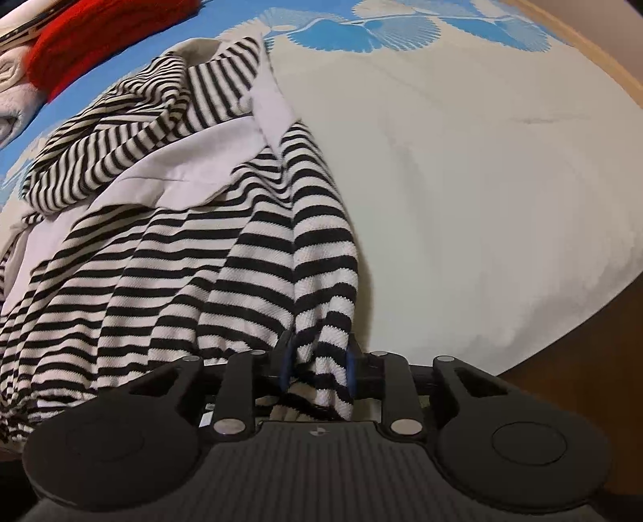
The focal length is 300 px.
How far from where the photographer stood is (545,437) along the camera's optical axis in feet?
0.141

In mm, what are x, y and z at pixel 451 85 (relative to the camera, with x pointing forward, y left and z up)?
(275, -154, 212)

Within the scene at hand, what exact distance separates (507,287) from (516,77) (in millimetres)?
323

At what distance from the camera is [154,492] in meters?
0.035

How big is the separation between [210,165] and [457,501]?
286 mm

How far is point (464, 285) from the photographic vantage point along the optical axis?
0.183 m

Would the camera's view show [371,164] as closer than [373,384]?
No

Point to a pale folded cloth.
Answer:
(12, 88)

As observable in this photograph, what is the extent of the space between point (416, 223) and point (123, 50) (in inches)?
37.92

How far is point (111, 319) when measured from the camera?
18.8 centimetres

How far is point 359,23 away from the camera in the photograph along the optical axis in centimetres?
37.4

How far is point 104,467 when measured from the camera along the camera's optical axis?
36 mm

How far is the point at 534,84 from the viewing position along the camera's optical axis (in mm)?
271

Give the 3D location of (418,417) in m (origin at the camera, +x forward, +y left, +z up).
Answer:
(0.061, -0.023, -0.034)

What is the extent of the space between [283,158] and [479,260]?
164 mm

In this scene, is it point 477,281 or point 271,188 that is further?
point 271,188

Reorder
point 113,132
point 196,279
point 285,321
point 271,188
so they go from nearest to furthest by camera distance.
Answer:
point 285,321, point 196,279, point 271,188, point 113,132

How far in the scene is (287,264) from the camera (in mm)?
178
